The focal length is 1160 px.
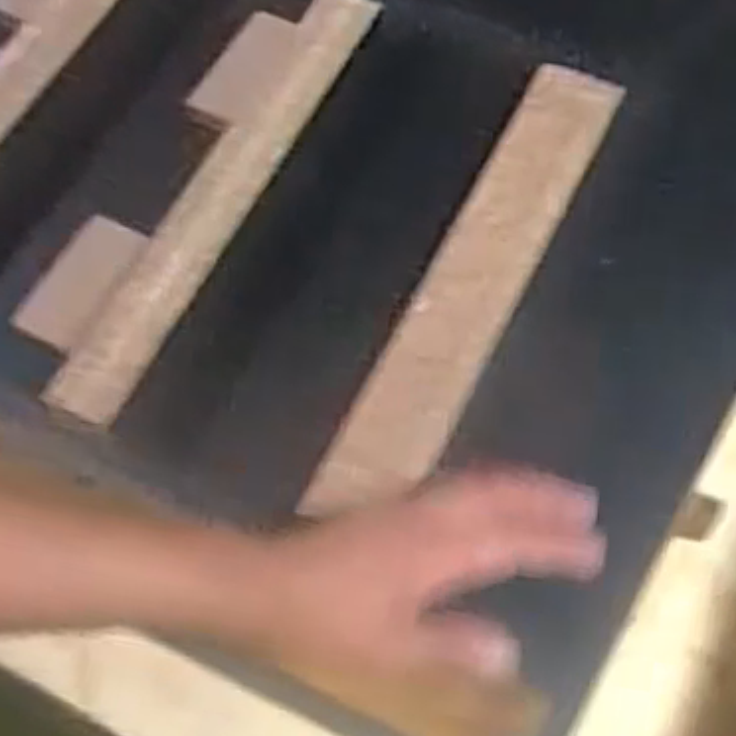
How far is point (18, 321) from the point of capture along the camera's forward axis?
2.187 ft

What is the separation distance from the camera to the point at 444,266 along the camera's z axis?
643 millimetres

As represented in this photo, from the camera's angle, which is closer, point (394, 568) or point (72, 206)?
point (394, 568)

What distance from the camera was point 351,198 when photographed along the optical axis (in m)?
0.679

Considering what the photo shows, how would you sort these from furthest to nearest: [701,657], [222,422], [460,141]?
1. [460,141]
2. [222,422]
3. [701,657]

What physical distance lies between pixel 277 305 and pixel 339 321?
35 mm

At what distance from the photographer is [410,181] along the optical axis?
2.236ft

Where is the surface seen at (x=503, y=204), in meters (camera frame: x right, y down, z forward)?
(0.077, -0.090, 0.663)

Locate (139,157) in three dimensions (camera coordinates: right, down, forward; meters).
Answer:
(-0.128, -0.118, 0.722)

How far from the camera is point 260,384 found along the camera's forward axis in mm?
634

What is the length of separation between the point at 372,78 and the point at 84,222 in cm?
19.0

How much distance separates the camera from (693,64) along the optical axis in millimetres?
732

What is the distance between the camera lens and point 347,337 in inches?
25.14

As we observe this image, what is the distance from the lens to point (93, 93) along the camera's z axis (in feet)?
2.461

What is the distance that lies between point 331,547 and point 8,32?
0.446 m

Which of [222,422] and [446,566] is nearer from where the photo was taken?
[446,566]

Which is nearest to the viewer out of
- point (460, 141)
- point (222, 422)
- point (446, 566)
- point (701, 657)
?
point (446, 566)

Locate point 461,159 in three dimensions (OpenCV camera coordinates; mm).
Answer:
(56, -118, 689)

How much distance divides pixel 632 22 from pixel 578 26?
0.113ft

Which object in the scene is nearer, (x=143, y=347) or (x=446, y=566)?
(x=446, y=566)

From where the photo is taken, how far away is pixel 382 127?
2.318 ft

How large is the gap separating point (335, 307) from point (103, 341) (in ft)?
0.409

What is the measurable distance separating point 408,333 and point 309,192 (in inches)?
4.35
